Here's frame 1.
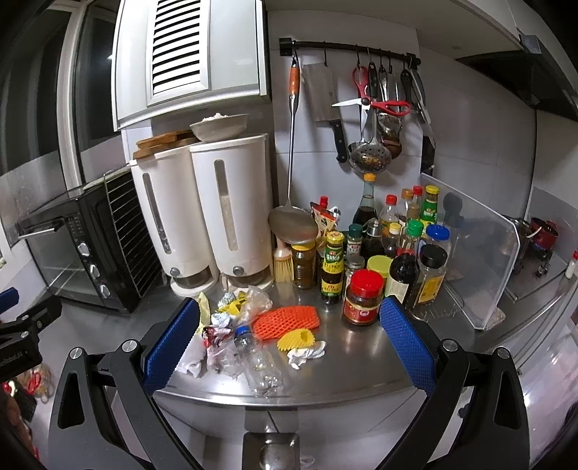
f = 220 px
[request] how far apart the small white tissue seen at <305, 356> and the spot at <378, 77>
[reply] I'd say 66.9 cm.
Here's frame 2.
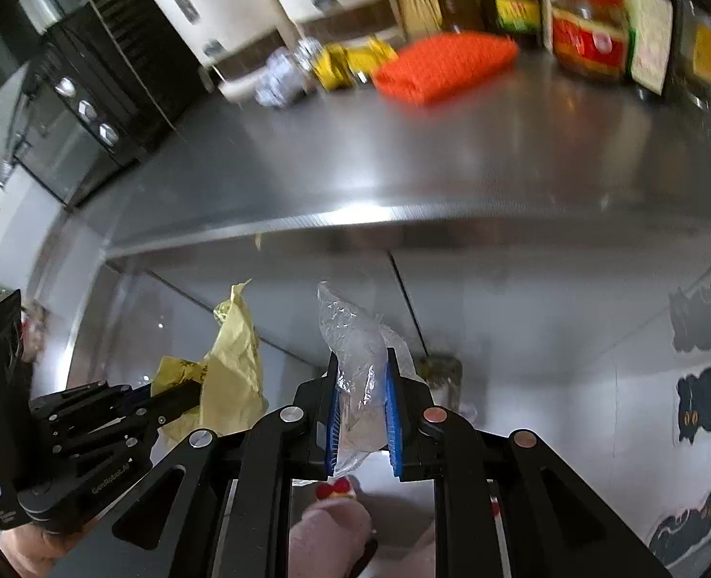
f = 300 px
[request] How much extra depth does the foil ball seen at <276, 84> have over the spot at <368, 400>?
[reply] That's about 13.5 cm.
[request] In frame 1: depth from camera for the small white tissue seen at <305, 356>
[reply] 37.6 cm from the camera.
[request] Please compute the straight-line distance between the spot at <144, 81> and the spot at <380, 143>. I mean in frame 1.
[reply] Roughly 64.3 cm.
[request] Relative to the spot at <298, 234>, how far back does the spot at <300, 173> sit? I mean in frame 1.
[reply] The gap is 9.6 cm.
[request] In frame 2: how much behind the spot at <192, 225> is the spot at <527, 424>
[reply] My estimate is 48.0 cm.
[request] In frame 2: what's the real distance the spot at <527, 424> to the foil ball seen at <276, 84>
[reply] I get 96.2 cm.
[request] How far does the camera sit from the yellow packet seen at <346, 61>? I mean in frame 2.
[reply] 22.5 cm or so.
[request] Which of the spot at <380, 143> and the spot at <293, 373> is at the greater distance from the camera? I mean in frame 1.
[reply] Looks like the spot at <380, 143>.
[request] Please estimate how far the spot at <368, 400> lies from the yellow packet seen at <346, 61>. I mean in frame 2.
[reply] Around 28.8 cm, point to point.
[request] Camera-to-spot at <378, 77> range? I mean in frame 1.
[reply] The spot at <378, 77> sits about 42.8 cm away.
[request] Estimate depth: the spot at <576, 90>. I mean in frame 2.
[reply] Approximately 16.5 cm.
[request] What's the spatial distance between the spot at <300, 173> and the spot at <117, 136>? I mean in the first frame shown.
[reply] Just about 77.0 cm.
